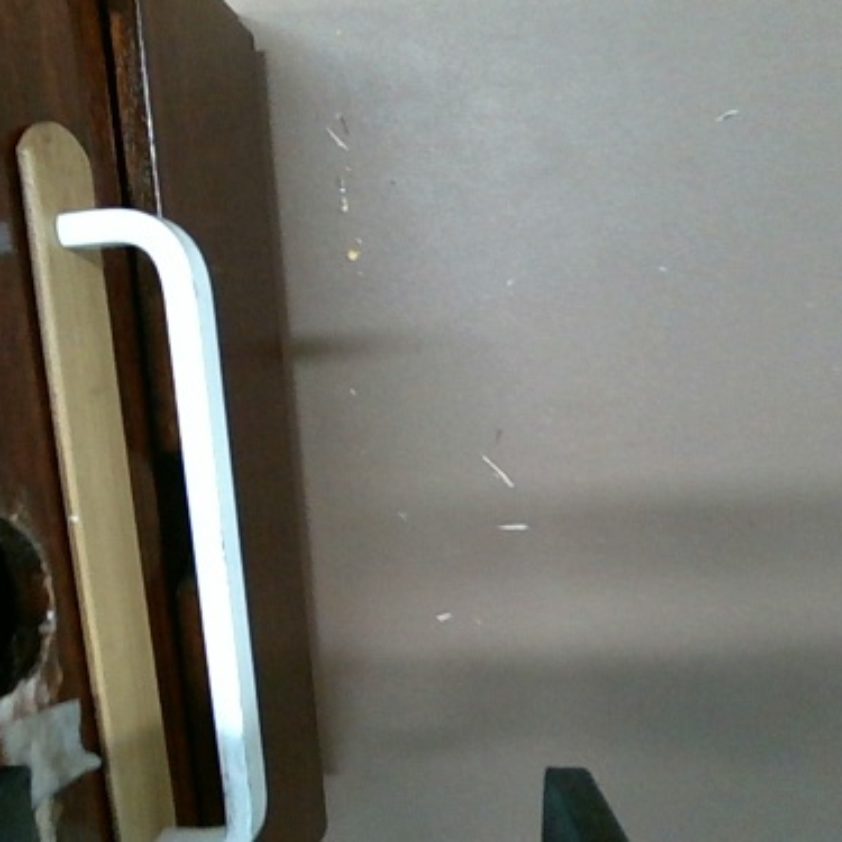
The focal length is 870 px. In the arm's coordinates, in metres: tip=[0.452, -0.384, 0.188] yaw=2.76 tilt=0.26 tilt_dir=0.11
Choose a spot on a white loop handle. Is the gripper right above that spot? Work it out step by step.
White loop handle: pixel (207, 540)
Spot straight below the gripper: (428, 515)
Offset right in the image ≈ -0.028 m
Offset up in the image ≈ 0.036 m (as if seen from straight overhead; perspective puts the point's pixel below the landing spot)
Image right, in the arm's axes = (cos(yaw), sin(yaw)) = (cos(2.76), sin(2.76)) = (-0.928, 0.372)
Image up, in the arm's axes = (-sin(yaw), cos(yaw)) = (-0.372, -0.928)
Move = offset right * image right + offset up * image up = -0.028 * (-0.928, 0.372) + 0.036 * (-0.372, -0.928) = (0.013, -0.044) m
Goal = tip + move = (0.452, -0.384) + (0.013, -0.044) = (0.465, -0.428) m
Distance to move = sqrt(0.013^2 + (-0.044)^2) = 0.046 m
Lined up (within 0.02 m)? 0.046 >= 0.02, so no
